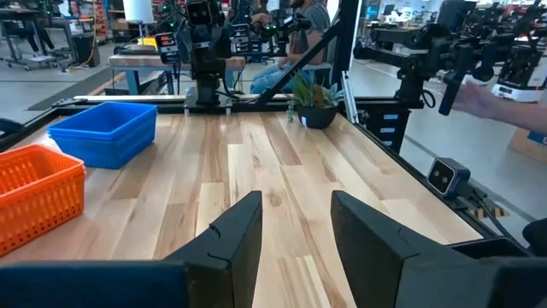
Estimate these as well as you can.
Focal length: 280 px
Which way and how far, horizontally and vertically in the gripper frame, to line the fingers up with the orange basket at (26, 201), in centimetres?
28.3 centimetres to the left, 9.2 centimetres down
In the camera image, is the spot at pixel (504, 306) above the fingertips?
No
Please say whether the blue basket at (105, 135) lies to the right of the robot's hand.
No
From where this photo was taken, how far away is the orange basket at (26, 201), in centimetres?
29.9 centimetres
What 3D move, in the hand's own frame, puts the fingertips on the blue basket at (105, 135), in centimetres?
28.3 centimetres to the left, 6.2 centimetres down, 32.6 centimetres forward
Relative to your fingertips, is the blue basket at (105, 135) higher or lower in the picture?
Higher
